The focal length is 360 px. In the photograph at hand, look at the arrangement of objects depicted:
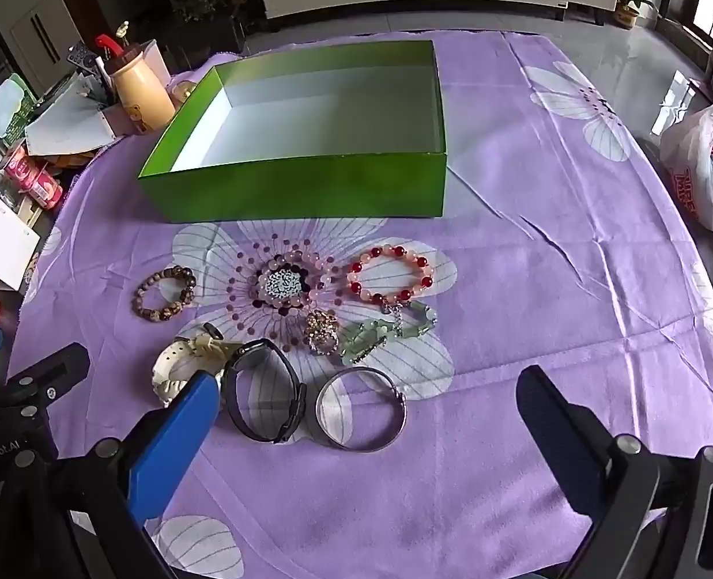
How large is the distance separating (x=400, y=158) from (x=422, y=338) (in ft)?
0.42

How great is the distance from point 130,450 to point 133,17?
145.21 inches

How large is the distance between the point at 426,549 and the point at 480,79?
0.50 metres

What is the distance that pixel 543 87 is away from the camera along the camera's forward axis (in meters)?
0.37

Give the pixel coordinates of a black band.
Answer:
(263, 393)

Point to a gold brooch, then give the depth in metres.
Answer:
[322,333], 0.249 metres

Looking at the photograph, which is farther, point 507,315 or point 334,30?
point 334,30

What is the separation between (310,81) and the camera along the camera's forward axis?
0.38 meters

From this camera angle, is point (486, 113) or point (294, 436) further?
point (486, 113)

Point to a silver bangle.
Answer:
(361, 409)

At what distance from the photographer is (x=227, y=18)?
1.24 meters

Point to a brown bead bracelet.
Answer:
[165,294]

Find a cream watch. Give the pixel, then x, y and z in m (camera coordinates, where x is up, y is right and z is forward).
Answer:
(185, 359), at (-0.059, -0.141, 0.265)

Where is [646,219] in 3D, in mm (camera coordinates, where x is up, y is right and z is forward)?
(65, 286, 259)

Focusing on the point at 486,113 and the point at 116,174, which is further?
the point at 116,174

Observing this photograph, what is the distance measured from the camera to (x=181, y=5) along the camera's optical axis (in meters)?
1.27

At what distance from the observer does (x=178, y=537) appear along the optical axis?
0.633ft

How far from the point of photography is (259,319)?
10.73 inches

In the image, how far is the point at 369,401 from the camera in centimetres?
23.3

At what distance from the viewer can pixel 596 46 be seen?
119.8 cm

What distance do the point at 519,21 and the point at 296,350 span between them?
6.601ft

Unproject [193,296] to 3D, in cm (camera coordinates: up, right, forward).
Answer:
(-0.7, -14.4, 29.0)

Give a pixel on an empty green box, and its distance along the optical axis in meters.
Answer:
[295, 189], 0.275 meters
